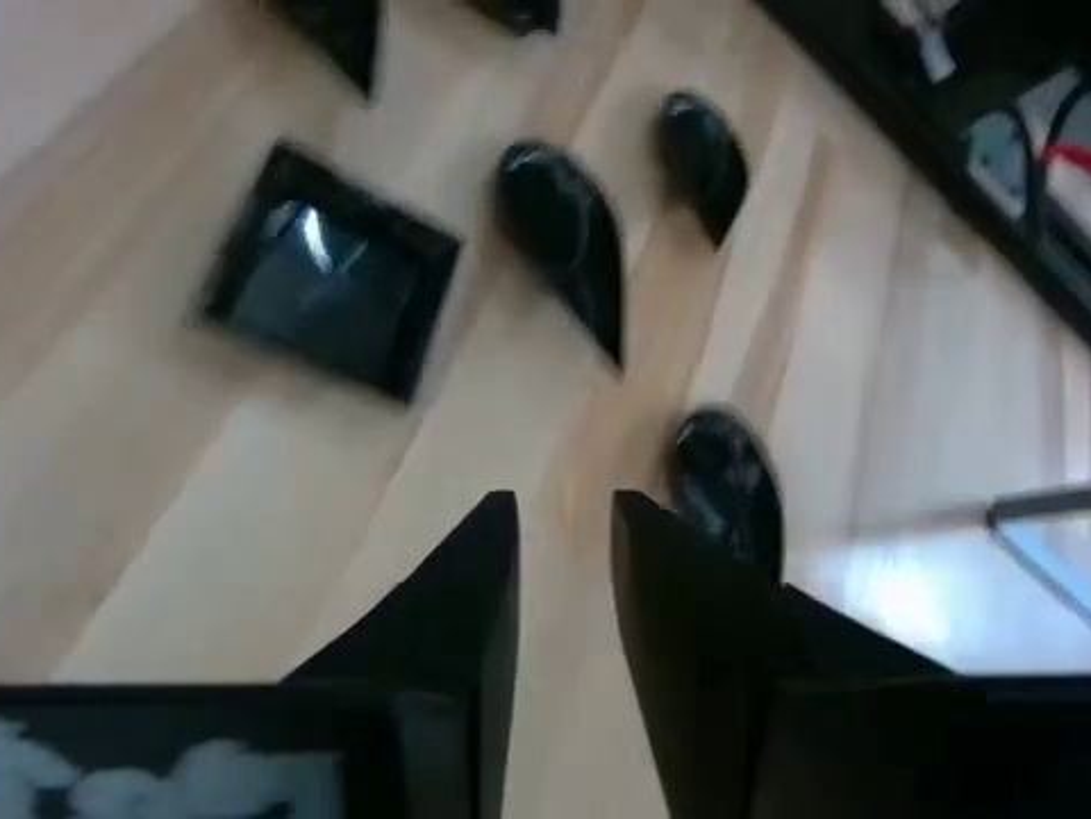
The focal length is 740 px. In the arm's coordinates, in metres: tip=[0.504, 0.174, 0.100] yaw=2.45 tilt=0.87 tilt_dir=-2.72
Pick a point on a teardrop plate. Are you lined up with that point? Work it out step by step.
Teardrop plate: at (728, 483)
Spot straight below the gripper: (363, 614)
Gap right in the image ≈ 0.129 m
Gap up in the image ≈ 0.053 m
Image right, in the arm's axes = (cos(yaw), sin(yaw)) = (cos(2.45), sin(2.45)) = (-0.770, 0.638)
Image up, in the arm's axes = (-sin(yaw), cos(yaw)) = (-0.638, -0.770)
Move = gap right × image right + gap up × image up = 0.129 × (-0.770, 0.638) + 0.053 × (-0.638, -0.770) = (-0.133, 0.041) m
New position = tip + move = (0.504, 0.174) + (-0.133, 0.041) = (0.371, 0.215) m
Length of the move = √((-0.133)² + 0.041²) = 0.139 m
Lined up (within 0.02 m)? 0.139 ≥ 0.02, so no
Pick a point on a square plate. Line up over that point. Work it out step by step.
Square plate: at (332, 269)
Spot straight below the gripper: (363, 614)
Gap right in the image ≈ -0.021 m
Gap up in the image ≈ 0.093 m
Image right, in the arm's axes = (cos(yaw), sin(yaw)) = (cos(2.45), sin(2.45)) = (-0.770, 0.638)
Image up, in the arm's axes = (-sin(yaw), cos(yaw)) = (-0.638, -0.770)
Move = gap right × image right + gap up × image up = -0.021 × (-0.770, 0.638) + 0.093 × (-0.638, -0.770) = (-0.043, -0.085) m
New position = tip + move = (0.504, 0.174) + (-0.043, -0.085) = (0.461, 0.089) m
Length of the move = √((-0.043)² + (-0.085)²) = 0.095 m
Lined up before moving (within 0.02 m)? 0.095 ≥ 0.02, so no
